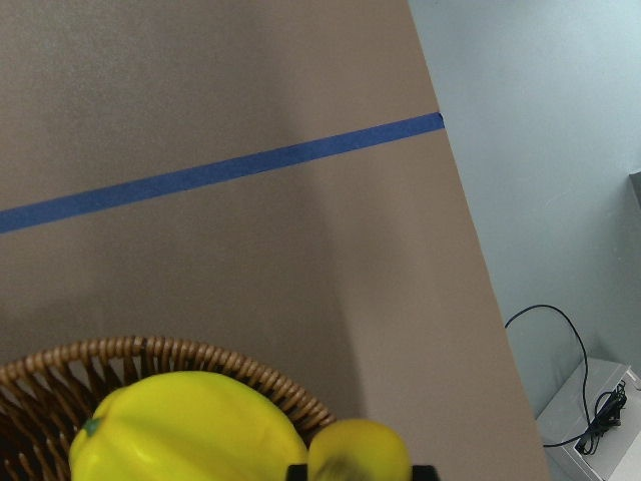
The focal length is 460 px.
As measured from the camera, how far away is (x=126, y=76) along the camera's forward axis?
0.751 ft

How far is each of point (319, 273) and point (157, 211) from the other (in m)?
0.09

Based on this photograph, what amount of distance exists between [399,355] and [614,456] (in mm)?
1222

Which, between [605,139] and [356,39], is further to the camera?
[605,139]

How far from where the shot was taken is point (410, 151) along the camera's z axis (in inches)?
10.33

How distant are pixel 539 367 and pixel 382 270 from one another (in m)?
1.17

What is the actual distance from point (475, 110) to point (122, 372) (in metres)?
1.24

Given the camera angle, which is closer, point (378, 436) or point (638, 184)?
point (378, 436)

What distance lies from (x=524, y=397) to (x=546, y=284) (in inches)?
43.93

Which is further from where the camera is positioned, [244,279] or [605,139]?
[605,139]

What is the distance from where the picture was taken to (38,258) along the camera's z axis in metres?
0.21

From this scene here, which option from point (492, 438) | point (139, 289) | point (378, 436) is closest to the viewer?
point (378, 436)

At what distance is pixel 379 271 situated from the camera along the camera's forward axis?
9.93 inches

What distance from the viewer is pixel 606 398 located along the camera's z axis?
1.16m

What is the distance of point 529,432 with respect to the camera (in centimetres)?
26.3

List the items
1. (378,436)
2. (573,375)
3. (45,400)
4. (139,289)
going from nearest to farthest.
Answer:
(378,436) < (45,400) < (139,289) < (573,375)

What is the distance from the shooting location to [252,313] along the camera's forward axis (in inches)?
9.20

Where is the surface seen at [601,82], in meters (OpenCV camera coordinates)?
(0.834, -0.464, 1.368)

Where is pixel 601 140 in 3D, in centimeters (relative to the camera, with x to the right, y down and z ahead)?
(82.2, -28.7, 135.0)

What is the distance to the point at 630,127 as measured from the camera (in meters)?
1.38

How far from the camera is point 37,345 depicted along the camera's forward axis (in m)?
0.21

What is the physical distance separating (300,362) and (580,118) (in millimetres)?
1399

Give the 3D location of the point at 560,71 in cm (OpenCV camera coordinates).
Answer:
(69.2, -48.3, 133.2)
